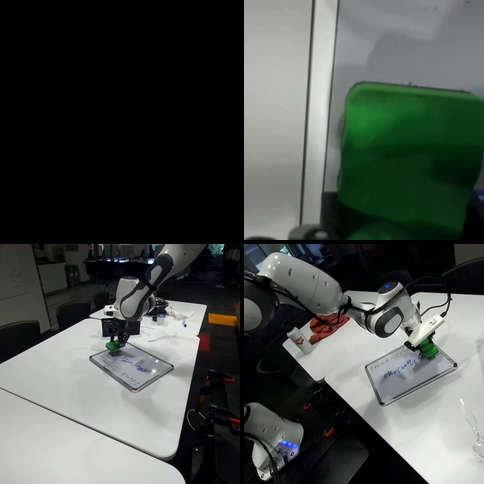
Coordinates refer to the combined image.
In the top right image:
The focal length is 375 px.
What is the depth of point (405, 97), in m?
0.15
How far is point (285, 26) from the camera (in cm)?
19.7
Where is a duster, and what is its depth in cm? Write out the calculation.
Position in the image: (417, 142)
Edge pixels: (337, 184), (469, 198)
Apparent span = √((469 − 337)² + (198 − 184)²) = 133 px
True span ≈ 5.5 cm
Distance = focal length × true span ÷ apparent span = 375 × 5.5 ÷ 133 = 15.5 cm
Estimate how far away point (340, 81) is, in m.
0.20
